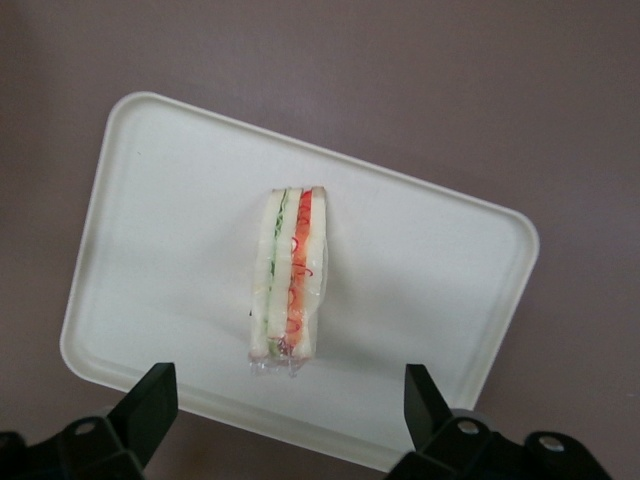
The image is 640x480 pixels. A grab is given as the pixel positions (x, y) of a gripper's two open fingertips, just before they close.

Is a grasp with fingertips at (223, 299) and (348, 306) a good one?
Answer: Yes

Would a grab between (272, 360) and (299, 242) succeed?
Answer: No

